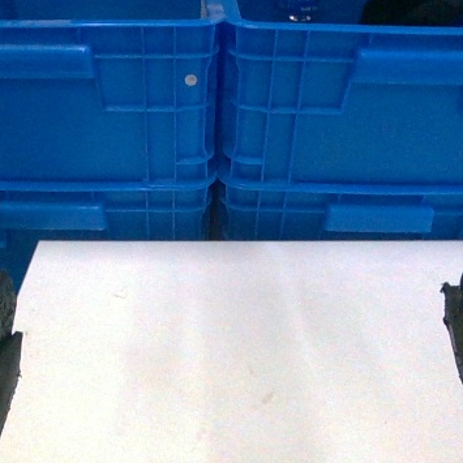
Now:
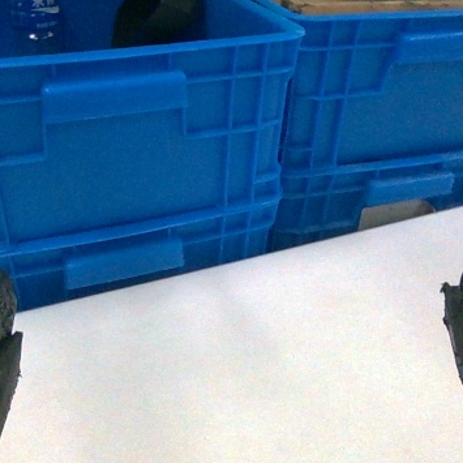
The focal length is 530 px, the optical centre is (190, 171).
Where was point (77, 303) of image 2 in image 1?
[333, 244]
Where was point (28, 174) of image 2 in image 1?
[322, 124]
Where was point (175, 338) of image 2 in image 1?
[424, 289]
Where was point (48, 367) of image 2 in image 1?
[314, 286]
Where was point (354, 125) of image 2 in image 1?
out of view
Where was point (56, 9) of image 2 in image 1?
out of view
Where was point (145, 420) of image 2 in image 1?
[403, 344]
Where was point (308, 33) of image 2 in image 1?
out of view
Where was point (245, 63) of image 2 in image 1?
out of view
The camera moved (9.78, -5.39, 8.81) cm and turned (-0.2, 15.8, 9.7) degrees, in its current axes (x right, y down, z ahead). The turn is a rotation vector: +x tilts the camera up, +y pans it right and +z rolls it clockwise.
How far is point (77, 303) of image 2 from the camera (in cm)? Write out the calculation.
Same point in image 1: (333, 244)
Lens distortion: small
With the camera's turn undone = (333, 244) rotated by (0.2, -15.8, -9.7) degrees = (194, 227)
Parallax in x = 194 - 77 = 117 px
Pixels from centre = 194 - 190 = 4 px
Depth = (focal length * move right - pixels from centre * move ahead) / parallax = (530 * 9.78 - 4 * 8.81) / 117 = (5183.4 - 35.24) / 117 = 5148.16 / 117 = 44.0 cm
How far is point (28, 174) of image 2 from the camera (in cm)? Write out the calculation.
Same point in image 1: (322, 124)
Lens distortion: small
With the camera's turn undone = (322, 124) rotated by (0.2, -15.8, -9.7) degrees = (164, 115)
Parallax in x = 164 - 28 = 136 px
Pixels from centre = 164 - 190 = -26 px
Depth = (focal length * move right - pixels from centre * move ahead) / parallax = (530 * 9.78 - (-26) * 8.81) / 136 = (5183.4 - (-229.06)) / 136 = 5412.46 / 136 = 39.8 cm
